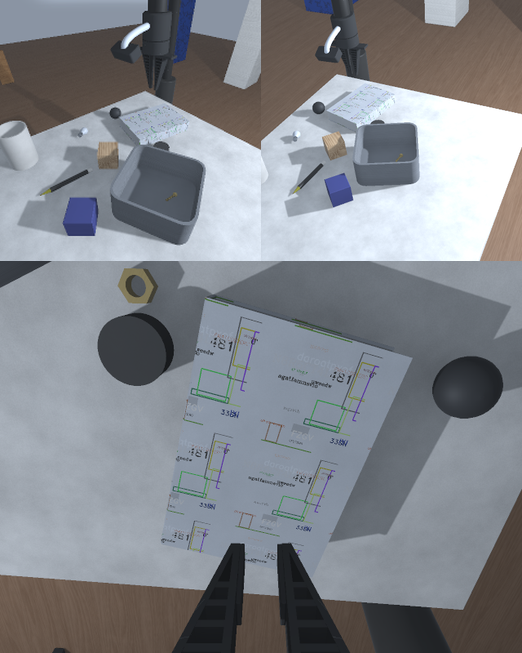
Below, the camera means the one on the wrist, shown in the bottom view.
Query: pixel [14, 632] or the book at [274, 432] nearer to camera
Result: the book at [274, 432]
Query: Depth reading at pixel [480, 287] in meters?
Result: approx. 0.223 metres
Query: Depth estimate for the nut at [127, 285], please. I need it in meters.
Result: approx. 0.220 metres
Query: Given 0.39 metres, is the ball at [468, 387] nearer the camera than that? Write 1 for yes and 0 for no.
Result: 1
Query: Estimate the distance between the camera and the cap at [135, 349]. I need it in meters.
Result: approx. 0.223 metres
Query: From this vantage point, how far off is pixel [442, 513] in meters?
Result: approx. 0.300 metres
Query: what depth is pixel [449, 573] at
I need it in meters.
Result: approx. 0.330 metres
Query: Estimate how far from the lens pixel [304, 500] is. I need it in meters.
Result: approx. 0.255 metres
